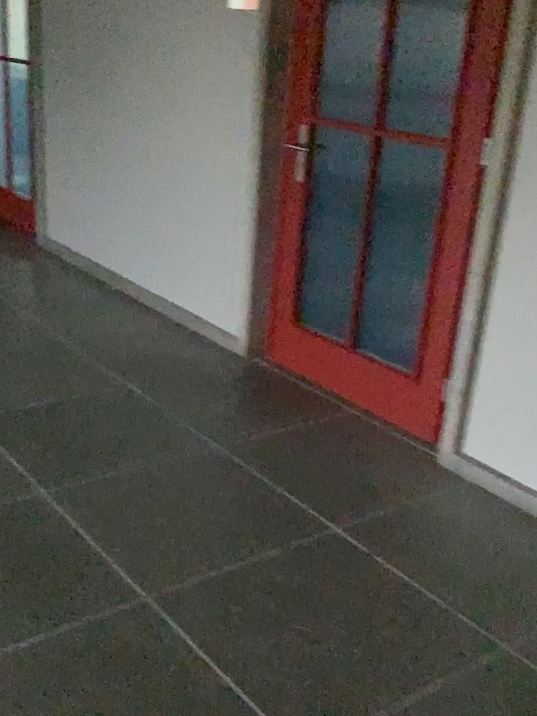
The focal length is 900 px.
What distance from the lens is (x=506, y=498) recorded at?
307cm

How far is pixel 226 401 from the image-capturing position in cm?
371

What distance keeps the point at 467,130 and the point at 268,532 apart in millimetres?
1443

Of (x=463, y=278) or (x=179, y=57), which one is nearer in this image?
(x=463, y=278)

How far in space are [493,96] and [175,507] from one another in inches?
65.7

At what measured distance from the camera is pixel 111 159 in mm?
4960

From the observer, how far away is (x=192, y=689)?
2.10 meters

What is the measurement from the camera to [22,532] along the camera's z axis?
267 centimetres

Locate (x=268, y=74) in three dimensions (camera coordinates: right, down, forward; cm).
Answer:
(0, -121, 389)

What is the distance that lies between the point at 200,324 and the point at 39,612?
2.34 m

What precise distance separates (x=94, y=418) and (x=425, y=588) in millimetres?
1497

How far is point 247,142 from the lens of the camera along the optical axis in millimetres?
4031

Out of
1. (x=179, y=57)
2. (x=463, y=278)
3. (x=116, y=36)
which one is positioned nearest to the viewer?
(x=463, y=278)

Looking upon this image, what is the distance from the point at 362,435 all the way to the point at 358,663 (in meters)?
1.34

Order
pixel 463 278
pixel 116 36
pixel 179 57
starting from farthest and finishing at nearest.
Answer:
pixel 116 36 > pixel 179 57 > pixel 463 278

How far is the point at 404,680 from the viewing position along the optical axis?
7.12 ft

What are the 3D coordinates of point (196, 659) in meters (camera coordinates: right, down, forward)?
(-0.18, 0.75, 2.20)

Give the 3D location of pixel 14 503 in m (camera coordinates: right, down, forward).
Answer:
(-0.80, 0.46, 2.82)

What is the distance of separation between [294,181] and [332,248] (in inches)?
14.4

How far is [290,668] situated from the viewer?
2.19m

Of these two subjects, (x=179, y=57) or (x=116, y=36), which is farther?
(x=116, y=36)

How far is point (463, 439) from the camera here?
323 cm
